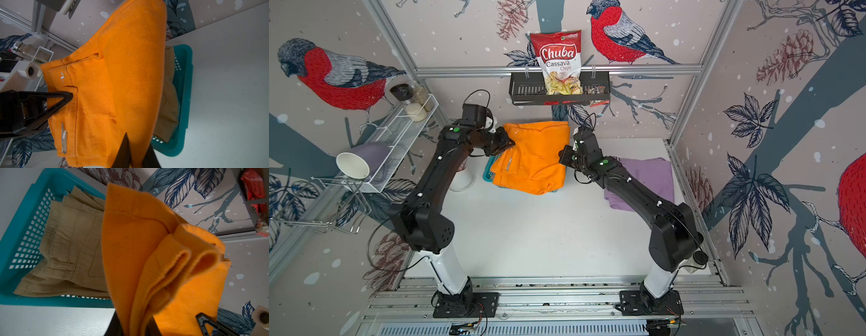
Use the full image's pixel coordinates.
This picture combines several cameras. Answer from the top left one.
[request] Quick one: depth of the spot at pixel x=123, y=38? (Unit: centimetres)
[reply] 8.2 cm
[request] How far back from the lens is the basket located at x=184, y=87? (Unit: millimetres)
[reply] 231 mm
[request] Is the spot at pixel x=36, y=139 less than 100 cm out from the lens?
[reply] Yep
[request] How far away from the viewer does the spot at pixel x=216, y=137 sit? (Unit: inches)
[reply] 9.4 in
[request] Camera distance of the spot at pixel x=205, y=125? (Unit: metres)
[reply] 0.260 m
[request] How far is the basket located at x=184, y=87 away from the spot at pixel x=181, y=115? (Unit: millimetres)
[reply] 63 mm
